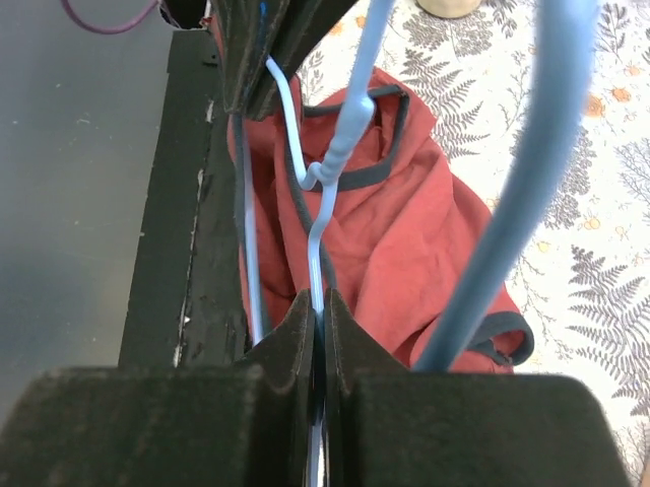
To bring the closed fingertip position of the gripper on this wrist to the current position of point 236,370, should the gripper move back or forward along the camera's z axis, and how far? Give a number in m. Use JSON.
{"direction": "back", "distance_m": 0.115}

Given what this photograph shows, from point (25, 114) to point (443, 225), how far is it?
48.0 centimetres

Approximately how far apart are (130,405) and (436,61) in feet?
1.664

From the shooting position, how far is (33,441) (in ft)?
0.099

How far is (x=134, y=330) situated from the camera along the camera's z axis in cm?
37.5

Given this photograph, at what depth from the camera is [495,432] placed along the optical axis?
3.0 centimetres

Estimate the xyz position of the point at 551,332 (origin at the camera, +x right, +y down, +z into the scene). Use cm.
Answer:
(20.8, 7.7, 36.3)

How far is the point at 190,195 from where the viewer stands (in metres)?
0.417

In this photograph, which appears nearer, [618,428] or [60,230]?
[618,428]

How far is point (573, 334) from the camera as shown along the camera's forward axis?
36.2cm

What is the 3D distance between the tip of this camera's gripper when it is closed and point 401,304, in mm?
153

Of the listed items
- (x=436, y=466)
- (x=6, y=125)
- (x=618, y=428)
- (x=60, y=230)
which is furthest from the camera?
(x=6, y=125)

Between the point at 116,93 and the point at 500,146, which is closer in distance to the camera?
the point at 500,146

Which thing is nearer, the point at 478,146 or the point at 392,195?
the point at 392,195

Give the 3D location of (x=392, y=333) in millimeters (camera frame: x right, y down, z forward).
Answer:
(47, 60, 280)

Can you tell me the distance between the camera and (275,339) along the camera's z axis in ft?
0.313

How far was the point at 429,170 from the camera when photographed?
0.354 meters

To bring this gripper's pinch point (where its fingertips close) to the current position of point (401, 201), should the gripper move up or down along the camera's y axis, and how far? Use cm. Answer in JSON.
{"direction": "up", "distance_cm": 5.9}

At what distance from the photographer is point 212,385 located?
0.033 metres

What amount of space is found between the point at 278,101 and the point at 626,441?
0.391 m

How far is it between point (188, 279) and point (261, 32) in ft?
0.950

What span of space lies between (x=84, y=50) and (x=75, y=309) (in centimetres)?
32.2

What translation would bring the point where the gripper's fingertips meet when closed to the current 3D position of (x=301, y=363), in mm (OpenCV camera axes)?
(-4, 4, -68)

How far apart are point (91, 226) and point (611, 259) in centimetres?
52.1

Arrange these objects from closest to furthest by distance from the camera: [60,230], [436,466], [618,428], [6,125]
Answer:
[436,466]
[618,428]
[60,230]
[6,125]

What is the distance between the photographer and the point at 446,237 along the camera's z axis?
0.329 m

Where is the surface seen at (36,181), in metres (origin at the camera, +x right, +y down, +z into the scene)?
(-0.314, -0.073, 0.428)
